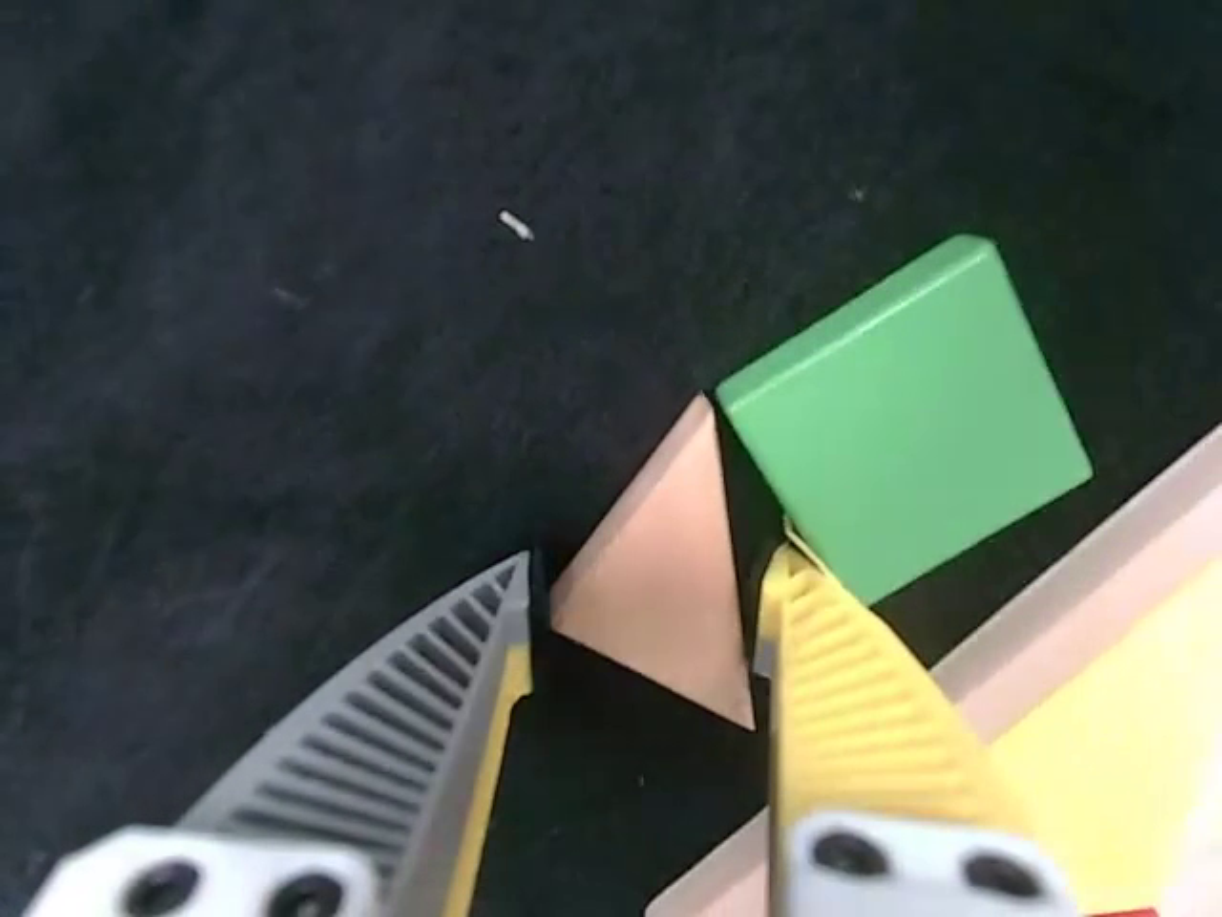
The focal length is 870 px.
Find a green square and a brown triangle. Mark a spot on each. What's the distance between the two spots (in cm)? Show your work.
Green square: at (905, 428), depth ≈ 11.0 cm
Brown triangle: at (646, 593), depth ≈ 12.2 cm
Offset in the image plane ≈ 3.9 cm
Depth offset = 12.2 - 11.0 = 1.2 cm
Total distance = √(offset in the image plane² + depth offset²) = √(3.9² + 1.2²) = 4.1 cm
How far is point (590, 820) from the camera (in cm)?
13.7
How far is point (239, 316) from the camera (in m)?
0.105
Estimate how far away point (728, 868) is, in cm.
13.9
